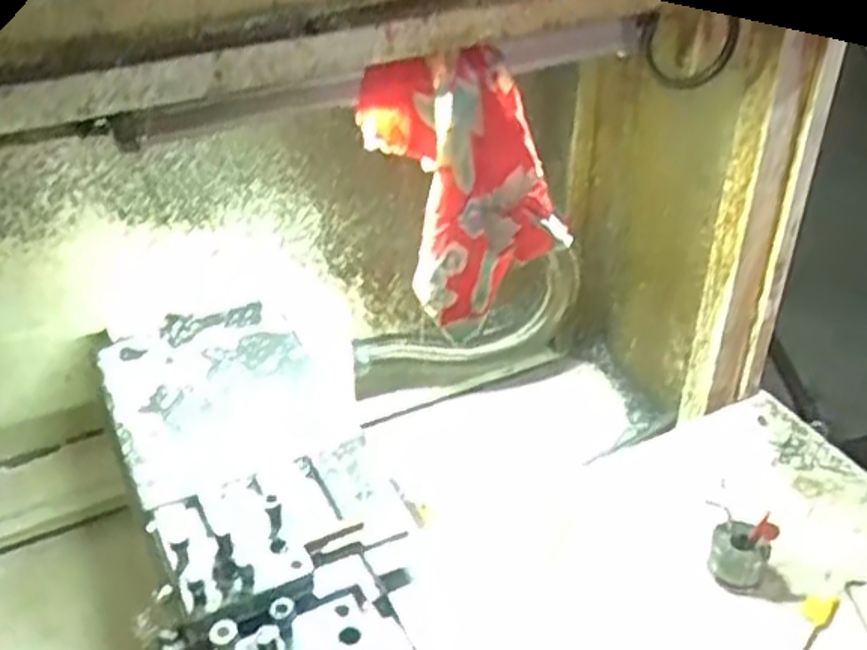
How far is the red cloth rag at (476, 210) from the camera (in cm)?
70.0
